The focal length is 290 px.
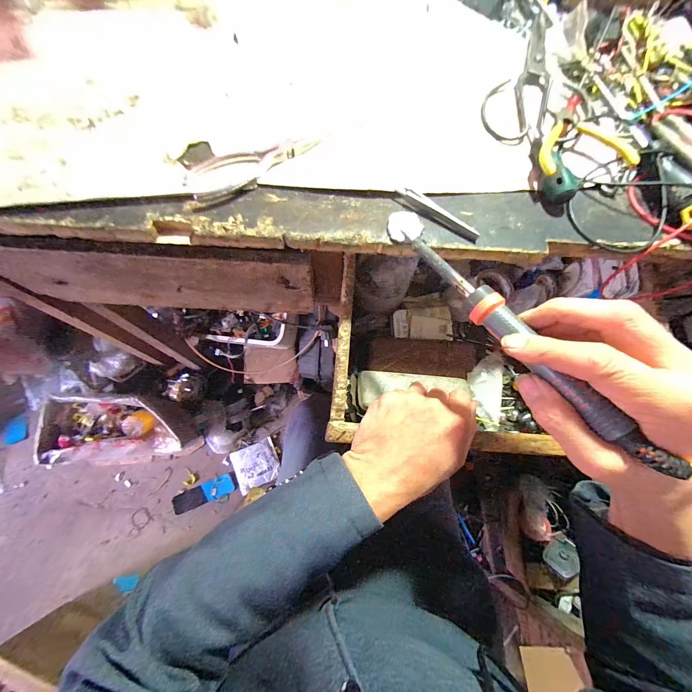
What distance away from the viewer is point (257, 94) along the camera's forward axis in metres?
0.318

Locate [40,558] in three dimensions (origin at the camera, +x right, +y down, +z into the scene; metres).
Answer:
(-0.837, 0.581, 0.800)

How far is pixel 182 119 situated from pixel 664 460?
468 mm

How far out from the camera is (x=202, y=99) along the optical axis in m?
0.311

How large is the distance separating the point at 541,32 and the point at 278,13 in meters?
0.315

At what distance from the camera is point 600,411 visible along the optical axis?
0.562 feet

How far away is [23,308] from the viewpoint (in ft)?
2.645

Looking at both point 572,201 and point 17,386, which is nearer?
point 572,201

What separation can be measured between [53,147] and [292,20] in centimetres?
30.0

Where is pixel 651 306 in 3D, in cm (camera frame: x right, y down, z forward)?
(37.9, -4.9, 36.4)

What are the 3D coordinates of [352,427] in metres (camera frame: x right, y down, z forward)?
(0.006, 0.082, 0.296)

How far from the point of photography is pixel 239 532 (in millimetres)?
250

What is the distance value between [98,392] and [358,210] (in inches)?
41.86

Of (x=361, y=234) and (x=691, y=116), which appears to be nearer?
(x=361, y=234)

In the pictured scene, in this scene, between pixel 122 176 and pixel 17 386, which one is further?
pixel 17 386

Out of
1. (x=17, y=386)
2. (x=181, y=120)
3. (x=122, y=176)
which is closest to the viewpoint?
(x=122, y=176)

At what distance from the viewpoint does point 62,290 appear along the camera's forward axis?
42.9 cm

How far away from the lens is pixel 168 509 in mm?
874

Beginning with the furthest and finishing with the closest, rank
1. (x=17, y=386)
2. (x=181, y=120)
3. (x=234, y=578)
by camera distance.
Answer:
(x=17, y=386) > (x=181, y=120) > (x=234, y=578)

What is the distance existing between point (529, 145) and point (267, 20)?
1.098 ft

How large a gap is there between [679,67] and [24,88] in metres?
0.717

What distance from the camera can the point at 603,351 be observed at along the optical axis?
16.3cm

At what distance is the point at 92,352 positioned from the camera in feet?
2.824
